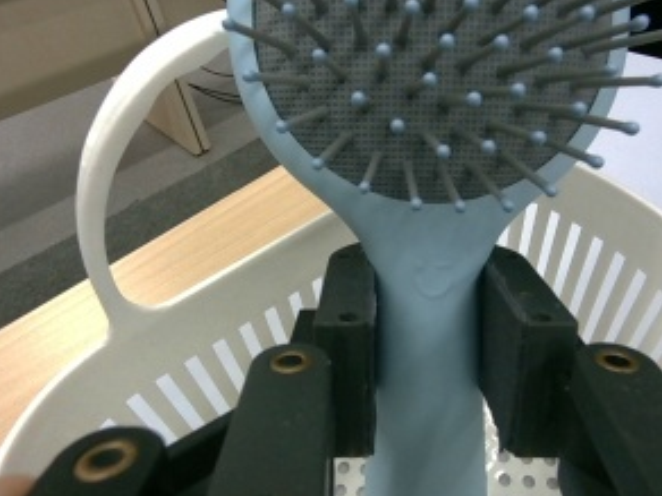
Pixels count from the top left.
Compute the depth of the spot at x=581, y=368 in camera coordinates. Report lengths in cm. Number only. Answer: 6.6
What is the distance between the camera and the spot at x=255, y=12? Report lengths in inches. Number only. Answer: 3.1
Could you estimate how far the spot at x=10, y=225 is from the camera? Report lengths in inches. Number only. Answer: 61.4
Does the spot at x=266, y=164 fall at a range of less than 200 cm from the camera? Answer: yep
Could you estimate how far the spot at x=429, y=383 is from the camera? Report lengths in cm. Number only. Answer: 9.0
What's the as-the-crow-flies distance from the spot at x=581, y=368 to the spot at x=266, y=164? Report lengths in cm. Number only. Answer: 159.8
